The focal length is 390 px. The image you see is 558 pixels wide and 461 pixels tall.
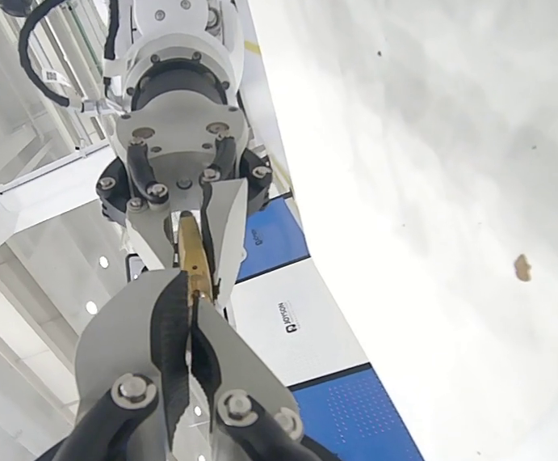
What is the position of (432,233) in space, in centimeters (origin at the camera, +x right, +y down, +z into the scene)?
(10.1, 0.3, 28.4)

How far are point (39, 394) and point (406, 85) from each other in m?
5.313

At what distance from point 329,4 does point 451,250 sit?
0.209m

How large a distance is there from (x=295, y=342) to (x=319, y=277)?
0.762m

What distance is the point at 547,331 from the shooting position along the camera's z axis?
0.194 m

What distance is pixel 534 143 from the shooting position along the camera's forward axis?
6.92 inches

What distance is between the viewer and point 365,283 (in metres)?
0.491

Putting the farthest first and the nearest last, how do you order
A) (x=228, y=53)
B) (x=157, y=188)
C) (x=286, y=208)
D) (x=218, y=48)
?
(x=286, y=208) → (x=228, y=53) → (x=218, y=48) → (x=157, y=188)

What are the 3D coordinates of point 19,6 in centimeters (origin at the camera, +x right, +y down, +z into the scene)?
(-145.5, -129.3, 214.8)

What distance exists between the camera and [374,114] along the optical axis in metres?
0.321

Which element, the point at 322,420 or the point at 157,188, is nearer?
the point at 157,188

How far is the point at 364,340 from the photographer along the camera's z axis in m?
0.593

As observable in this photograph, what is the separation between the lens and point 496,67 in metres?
0.185

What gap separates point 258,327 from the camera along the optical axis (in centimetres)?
317.5

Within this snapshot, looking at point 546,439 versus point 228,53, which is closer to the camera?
point 546,439

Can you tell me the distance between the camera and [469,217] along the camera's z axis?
0.774ft

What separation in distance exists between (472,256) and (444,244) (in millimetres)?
32

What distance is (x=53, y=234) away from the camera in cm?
479.9

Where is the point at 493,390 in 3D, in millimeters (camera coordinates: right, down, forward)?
(137, 101, 256)

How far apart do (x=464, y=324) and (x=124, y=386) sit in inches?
9.95

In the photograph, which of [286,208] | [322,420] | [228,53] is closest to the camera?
[228,53]

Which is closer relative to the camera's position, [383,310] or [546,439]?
[546,439]

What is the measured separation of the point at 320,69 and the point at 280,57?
15.8 centimetres
